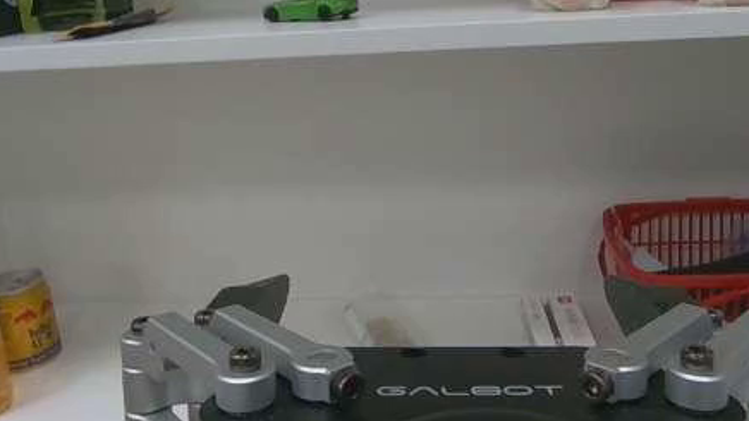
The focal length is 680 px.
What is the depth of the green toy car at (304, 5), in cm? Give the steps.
Physical span ≈ 7.9 cm
Edges: (265, 7), (357, 4)
Apparent span = √((357 - 265)² + (7 - 4)²) = 92 px
Distance = focal length × physical span / apparent span = 680 × 7.9 / 92 = 58.4 cm
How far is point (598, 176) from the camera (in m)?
0.743
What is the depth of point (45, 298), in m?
0.704
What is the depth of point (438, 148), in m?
0.748
